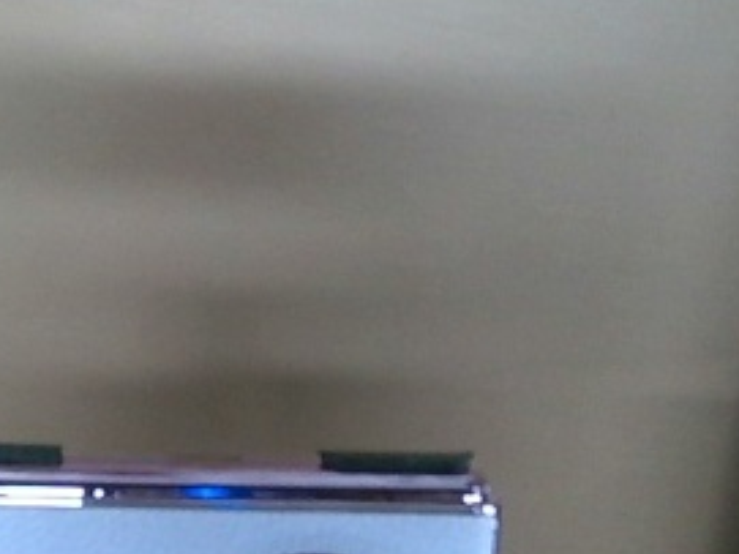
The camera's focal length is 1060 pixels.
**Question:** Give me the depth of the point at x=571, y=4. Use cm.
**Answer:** about 30.1 cm

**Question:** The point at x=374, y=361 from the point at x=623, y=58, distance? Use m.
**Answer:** about 0.113 m

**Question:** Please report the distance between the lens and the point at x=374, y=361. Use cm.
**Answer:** about 32.0 cm

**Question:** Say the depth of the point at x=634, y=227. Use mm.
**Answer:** about 318 mm

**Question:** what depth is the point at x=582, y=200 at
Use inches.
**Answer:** about 12.4 in

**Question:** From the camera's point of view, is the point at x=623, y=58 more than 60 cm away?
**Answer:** nope

